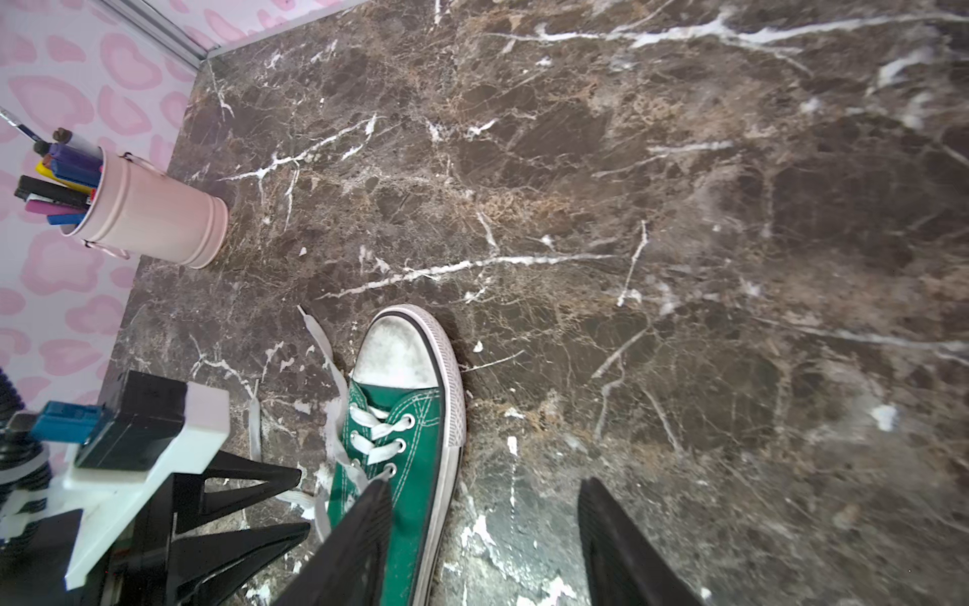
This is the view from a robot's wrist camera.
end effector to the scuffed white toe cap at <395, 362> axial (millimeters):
133
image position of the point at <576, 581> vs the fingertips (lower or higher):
lower
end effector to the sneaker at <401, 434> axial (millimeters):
107
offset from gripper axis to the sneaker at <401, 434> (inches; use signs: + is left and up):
2.1, -3.5
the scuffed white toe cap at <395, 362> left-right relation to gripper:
left
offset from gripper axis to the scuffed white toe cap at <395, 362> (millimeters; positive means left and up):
58, -53
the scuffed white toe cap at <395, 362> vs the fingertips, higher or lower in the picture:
higher
